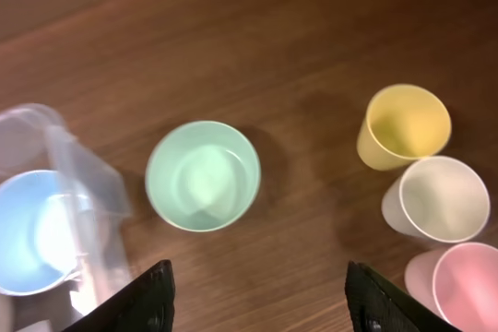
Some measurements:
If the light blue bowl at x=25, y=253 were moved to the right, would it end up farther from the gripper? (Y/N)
N
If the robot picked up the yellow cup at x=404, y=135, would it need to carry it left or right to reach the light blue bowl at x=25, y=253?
left
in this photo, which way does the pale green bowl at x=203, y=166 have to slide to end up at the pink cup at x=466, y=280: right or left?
right
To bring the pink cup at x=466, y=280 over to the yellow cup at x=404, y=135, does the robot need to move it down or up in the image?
up
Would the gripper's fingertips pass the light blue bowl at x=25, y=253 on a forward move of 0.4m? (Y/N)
Y
